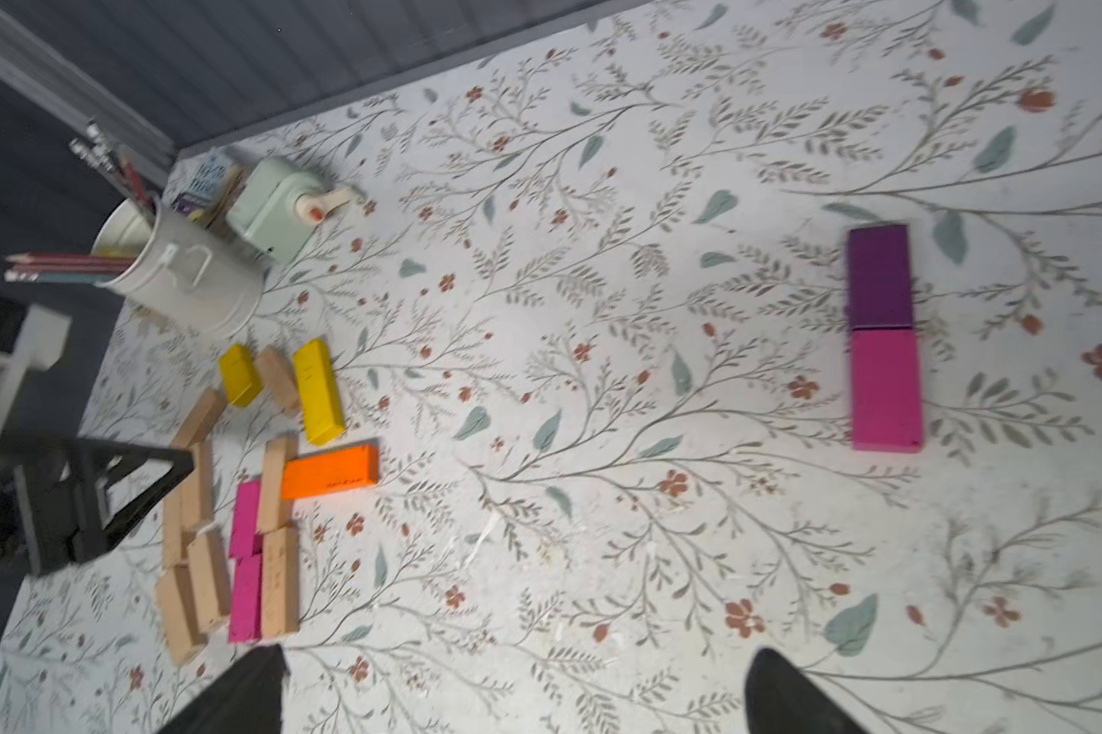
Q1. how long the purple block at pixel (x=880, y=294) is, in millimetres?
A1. 59mm.

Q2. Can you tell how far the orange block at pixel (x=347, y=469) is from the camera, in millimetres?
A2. 400mm.

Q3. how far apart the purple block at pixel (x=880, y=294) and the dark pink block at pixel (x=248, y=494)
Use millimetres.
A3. 485mm.

